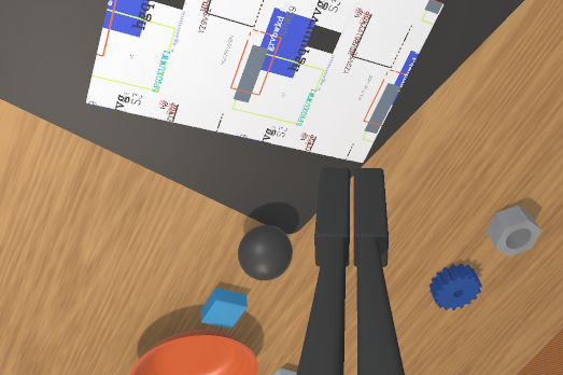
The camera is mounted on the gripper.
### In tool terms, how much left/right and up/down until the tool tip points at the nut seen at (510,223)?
140mm to the right / 237mm down

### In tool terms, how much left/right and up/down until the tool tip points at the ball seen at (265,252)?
64mm to the left / 207mm down

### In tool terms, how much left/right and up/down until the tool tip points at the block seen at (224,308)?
107mm to the left / 287mm down

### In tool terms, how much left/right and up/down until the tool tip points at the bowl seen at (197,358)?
142mm to the left / 363mm down

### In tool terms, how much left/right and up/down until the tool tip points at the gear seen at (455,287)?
99mm to the right / 312mm down

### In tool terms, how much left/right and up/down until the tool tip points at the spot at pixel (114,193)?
172mm to the left / 161mm down

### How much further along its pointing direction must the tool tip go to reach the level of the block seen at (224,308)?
202mm

